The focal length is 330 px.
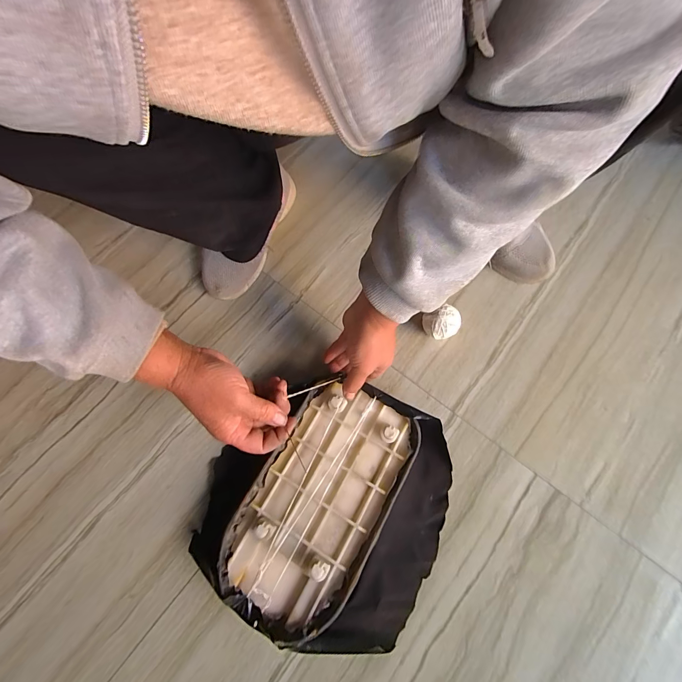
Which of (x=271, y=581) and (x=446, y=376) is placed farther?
(x=446, y=376)

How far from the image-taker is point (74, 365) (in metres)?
0.252

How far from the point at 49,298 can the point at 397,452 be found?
36.7 cm

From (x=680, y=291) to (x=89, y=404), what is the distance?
88.8cm

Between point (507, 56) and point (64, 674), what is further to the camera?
point (64, 674)

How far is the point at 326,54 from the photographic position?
0.516 feet

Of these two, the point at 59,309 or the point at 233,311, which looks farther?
the point at 233,311

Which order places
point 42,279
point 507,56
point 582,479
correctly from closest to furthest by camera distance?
point 507,56, point 42,279, point 582,479

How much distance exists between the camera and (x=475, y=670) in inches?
14.73

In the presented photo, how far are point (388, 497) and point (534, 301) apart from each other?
1.174 ft

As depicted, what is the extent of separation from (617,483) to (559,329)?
213 millimetres

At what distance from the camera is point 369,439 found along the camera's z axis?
41.4cm

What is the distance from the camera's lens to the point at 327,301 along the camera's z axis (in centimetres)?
51.9

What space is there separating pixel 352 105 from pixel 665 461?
0.559 m

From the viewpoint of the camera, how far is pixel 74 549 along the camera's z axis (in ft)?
1.383

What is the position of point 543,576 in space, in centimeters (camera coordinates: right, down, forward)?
(24.3, 28.2, 39.7)

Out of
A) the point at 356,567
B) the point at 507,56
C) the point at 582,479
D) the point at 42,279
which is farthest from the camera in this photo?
the point at 582,479

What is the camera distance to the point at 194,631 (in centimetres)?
39.1

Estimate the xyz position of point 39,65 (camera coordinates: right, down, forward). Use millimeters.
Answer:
(-109, -99, 119)

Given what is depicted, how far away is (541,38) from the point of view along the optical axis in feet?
0.482

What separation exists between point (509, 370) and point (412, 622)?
33.7 cm

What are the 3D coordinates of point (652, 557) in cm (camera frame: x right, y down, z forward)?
(37.6, 26.1, 40.0)

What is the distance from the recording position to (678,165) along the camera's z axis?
554 millimetres
